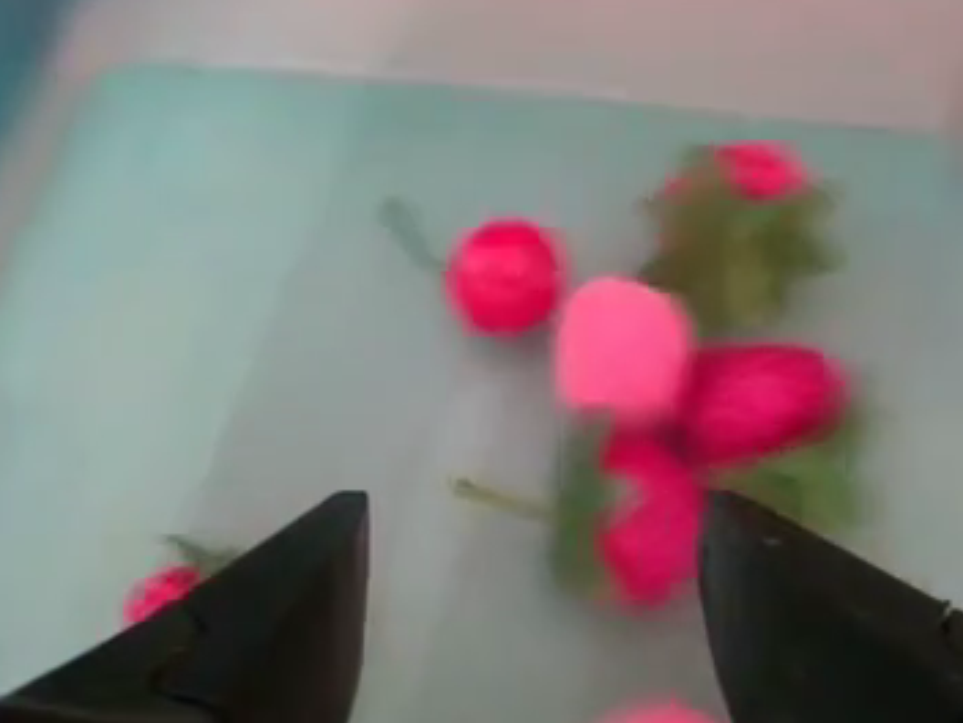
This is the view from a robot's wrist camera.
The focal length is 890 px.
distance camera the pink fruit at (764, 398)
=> ~157 mm
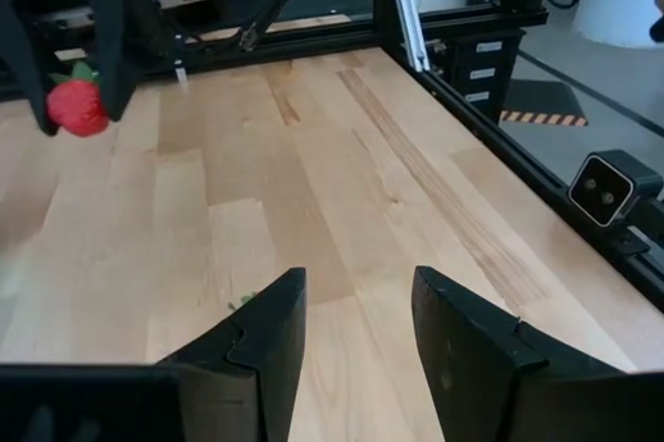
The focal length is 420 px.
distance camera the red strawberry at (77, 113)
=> ~226 mm
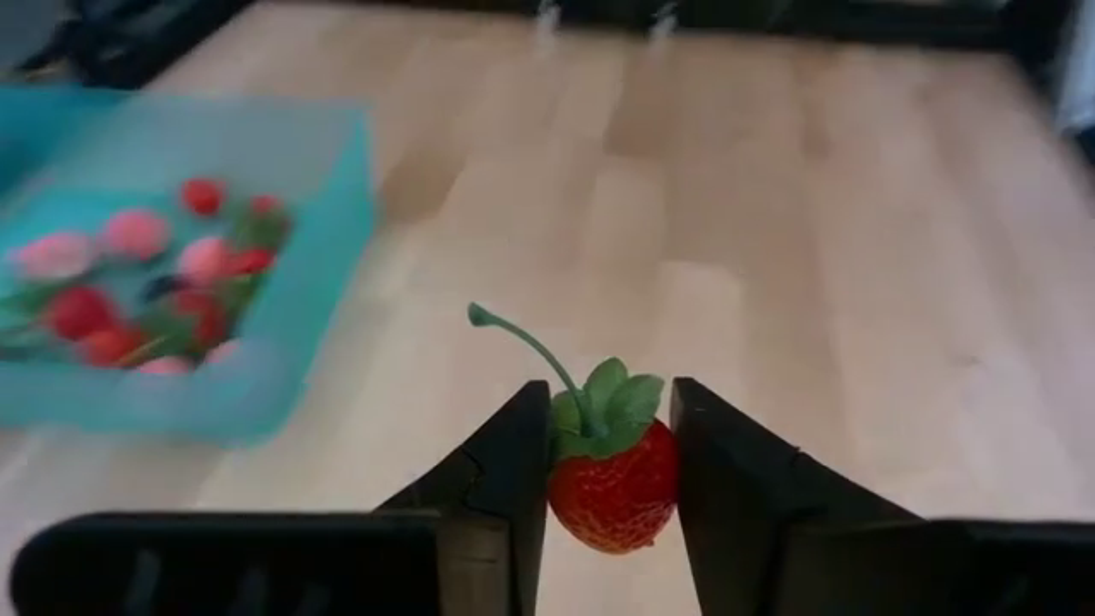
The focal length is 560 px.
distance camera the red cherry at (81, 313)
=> ~279 mm
